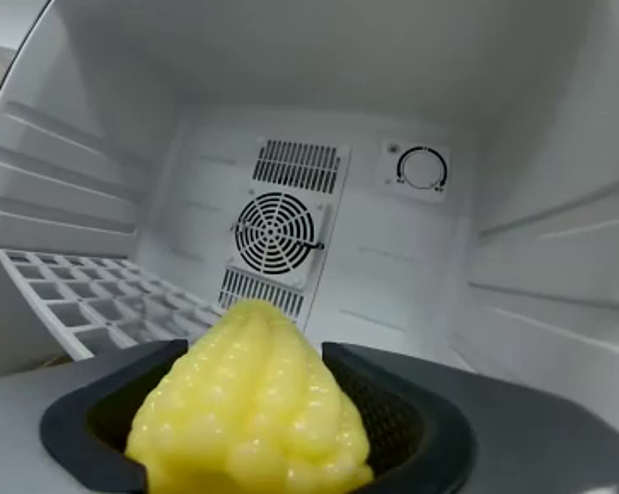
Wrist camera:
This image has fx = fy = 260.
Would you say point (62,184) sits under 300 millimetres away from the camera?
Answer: yes
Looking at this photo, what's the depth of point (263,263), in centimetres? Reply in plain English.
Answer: From the lens, point (263,263) is about 25.4 centimetres away.
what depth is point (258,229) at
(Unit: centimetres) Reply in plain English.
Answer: Measured from the camera, point (258,229) is 25.7 centimetres away.
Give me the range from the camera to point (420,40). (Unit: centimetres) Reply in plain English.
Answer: The z-distance from the camera to point (420,40) is 13.1 centimetres.
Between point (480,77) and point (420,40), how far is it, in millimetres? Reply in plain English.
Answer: The segment joining point (420,40) and point (480,77) has a length of 52 millimetres.
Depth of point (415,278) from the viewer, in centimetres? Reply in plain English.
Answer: From where the picture was taken, point (415,278) is about 22.9 centimetres away.
